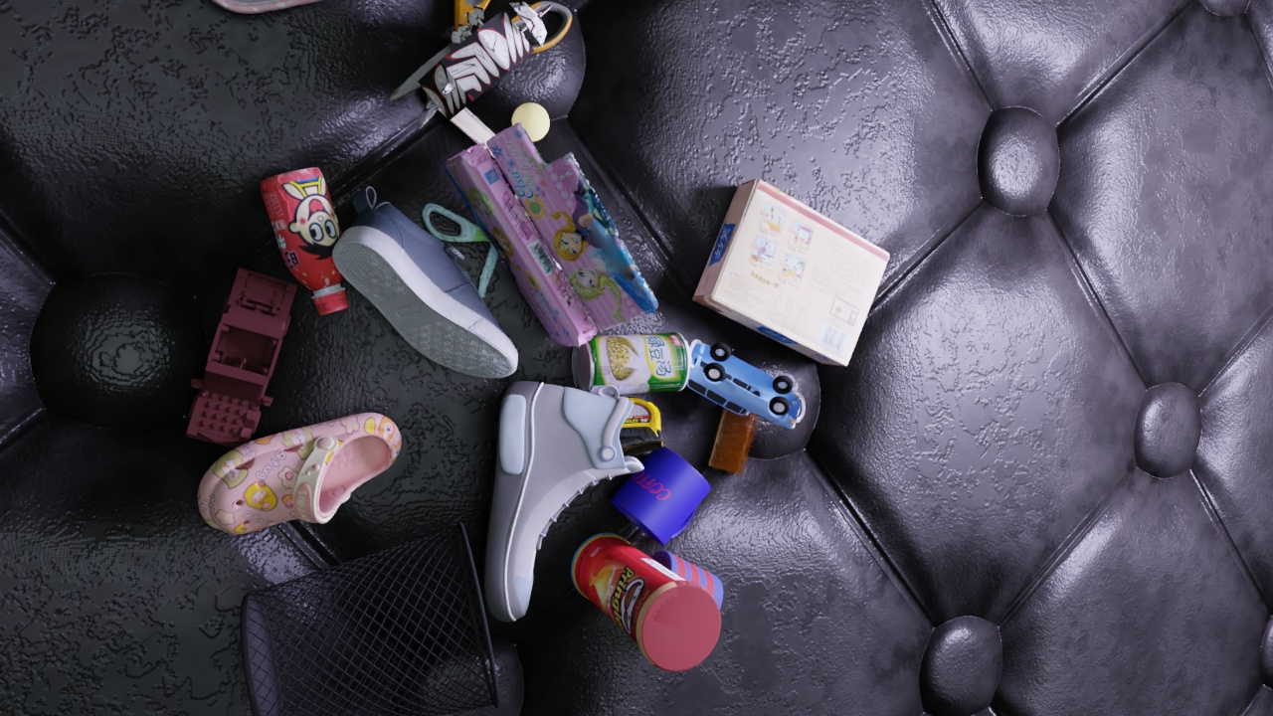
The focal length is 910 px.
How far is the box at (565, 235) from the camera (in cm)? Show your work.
Opposite edges: (492, 135), (610, 328)
Real span across the line of sight ≈ 22.8 cm
Span in pixels = sqrt((610 - 492)^2 + (328 - 135)^2) = 226 px
Depth = focal length * real span / span in pixels = 910 * 22.8 / 226 = 91.8 cm
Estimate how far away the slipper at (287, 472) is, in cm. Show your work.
Opposite edges: (197, 501), (400, 451)
Real span across the line of sight ≈ 20.2 cm
Span in pixels = sqrt((400 - 197)^2 + (501 - 451)^2) = 209 px
Depth = focal length * real span / span in pixels = 910 * 20.2 / 209 = 88.0 cm
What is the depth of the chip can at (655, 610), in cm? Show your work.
Opposite edges: (576, 552), (713, 650)
Real span across the line of sight ≈ 17.8 cm
Span in pixels = sqrt((713 - 576)^2 + (650 - 552)^2) = 168 px
Depth = focal length * real span / span in pixels = 910 * 17.8 / 168 = 96.4 cm
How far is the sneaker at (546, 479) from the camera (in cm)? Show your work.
Opposite edges: (539, 382), (514, 621)
Real span across the line of sight ≈ 25.5 cm
Span in pixels = sqrt((539 - 514)^2 + (621 - 382)^2) = 240 px
Depth = focal length * real span / span in pixels = 910 * 25.5 / 240 = 96.7 cm
